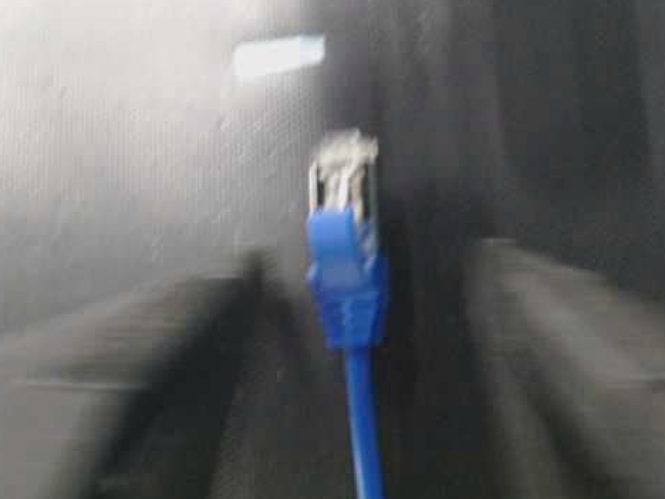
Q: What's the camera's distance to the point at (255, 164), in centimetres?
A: 16.9 cm.
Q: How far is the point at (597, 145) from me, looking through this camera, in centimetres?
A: 16.0 cm.
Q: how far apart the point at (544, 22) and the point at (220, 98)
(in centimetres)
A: 6.1 cm.
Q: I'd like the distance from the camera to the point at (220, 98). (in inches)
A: 6.8 in.
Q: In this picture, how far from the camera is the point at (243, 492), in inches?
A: 6.4 in.
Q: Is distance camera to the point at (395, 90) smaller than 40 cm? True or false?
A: True.
